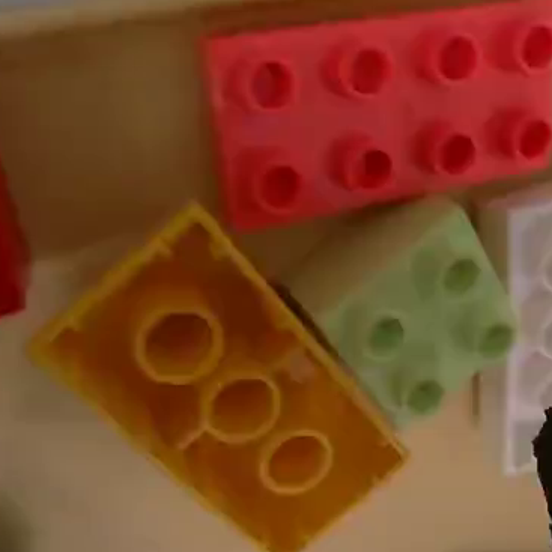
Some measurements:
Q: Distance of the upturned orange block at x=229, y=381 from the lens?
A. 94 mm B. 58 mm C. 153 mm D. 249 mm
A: A.
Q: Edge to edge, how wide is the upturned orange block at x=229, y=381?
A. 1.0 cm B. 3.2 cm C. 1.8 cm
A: B.
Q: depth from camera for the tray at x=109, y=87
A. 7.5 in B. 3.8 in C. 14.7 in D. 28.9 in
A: B.
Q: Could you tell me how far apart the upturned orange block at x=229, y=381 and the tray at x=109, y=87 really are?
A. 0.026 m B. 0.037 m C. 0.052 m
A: C.
